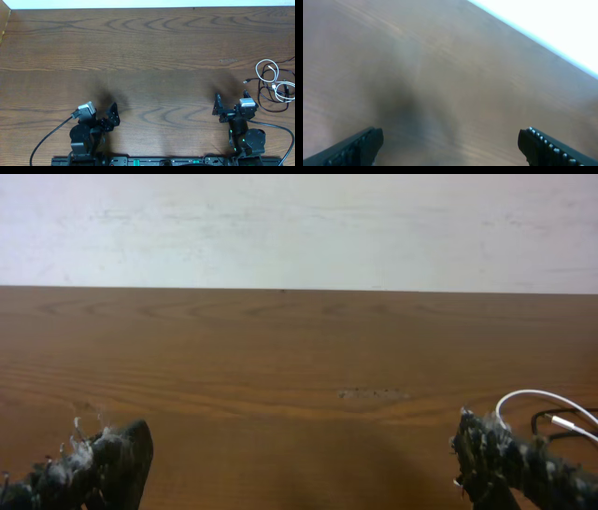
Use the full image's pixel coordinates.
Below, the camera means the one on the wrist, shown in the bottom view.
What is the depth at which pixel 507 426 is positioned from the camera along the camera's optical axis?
303 mm

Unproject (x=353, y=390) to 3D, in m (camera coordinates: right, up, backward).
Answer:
(0.066, -0.058, -0.351)

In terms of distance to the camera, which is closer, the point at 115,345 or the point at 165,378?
the point at 165,378

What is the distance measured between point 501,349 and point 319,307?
11.02 inches

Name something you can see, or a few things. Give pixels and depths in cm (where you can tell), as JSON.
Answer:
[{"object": "pale wall", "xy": [300, 220], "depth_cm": 54.6}, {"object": "white cord", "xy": [563, 422]}]

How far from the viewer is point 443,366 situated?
38.5 cm

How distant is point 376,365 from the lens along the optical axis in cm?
39.0

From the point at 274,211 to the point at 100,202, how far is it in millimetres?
324

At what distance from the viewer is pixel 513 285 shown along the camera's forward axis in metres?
0.573

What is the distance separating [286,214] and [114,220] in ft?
1.077

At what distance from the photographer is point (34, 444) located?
29.4cm

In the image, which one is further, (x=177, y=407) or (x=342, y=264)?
(x=342, y=264)

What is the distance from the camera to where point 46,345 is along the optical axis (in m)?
0.442

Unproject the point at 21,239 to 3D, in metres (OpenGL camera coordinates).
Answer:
(-0.549, 0.204, -0.601)

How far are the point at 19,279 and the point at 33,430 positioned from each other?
0.519 metres

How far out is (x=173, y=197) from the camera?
1.778ft

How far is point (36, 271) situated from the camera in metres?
0.633

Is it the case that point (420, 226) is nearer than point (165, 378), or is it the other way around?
point (165, 378)
